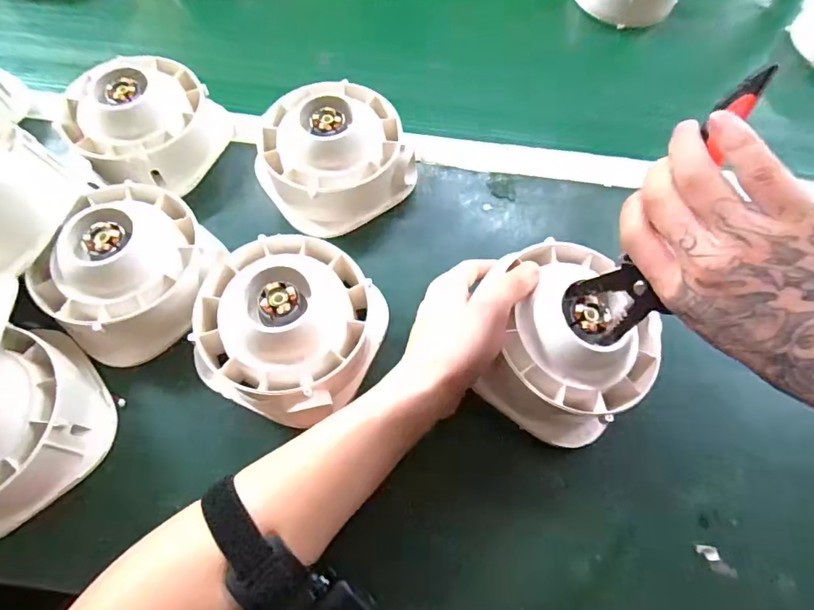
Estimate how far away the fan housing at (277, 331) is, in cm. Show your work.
Opposite edges: (203, 283), (369, 367)
Actual size ~ 14.2 cm
Apparent size = sqrt((369 - 203)**2 + (367 - 283)**2) = 186 px
Focal length ~ 480 px
Depth = focal length * actual size / apparent size = 480 * 14.2 / 186 = 36.6 cm
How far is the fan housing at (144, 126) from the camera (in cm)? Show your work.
Opposite edges: (83, 73), (198, 184)
Actual size ~ 15.4 cm
Apparent size = sqrt((198 - 83)**2 + (184 - 73)**2) = 160 px
Depth = focal length * actual size / apparent size = 480 * 15.4 / 160 = 46.2 cm
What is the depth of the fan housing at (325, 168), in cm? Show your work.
Opposite edges: (254, 163), (416, 163)
Actual size ~ 15.3 cm
Apparent size = 416 - 254 = 162 px
Depth = focal length * actual size / apparent size = 480 * 15.3 / 162 = 45.3 cm
